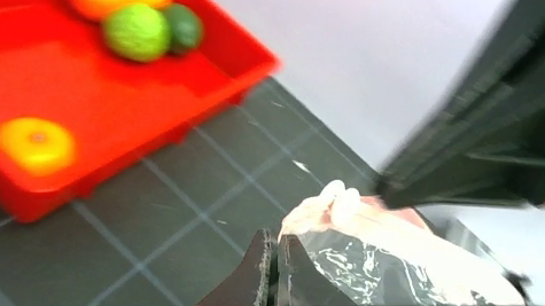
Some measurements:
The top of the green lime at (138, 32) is 0.073 m above the work surface.
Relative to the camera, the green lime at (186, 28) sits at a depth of 0.635 m.
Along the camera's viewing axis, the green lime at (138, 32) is 0.570 m out.
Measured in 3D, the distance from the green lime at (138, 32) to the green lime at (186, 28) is 0.085 m.
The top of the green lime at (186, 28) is 0.066 m above the work surface.
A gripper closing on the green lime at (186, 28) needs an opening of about 0.046 m.
